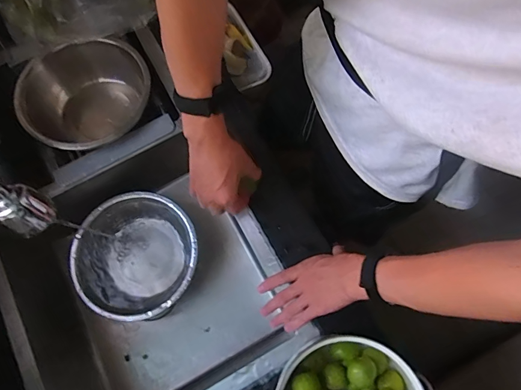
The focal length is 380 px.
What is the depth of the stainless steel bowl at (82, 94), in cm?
73.2
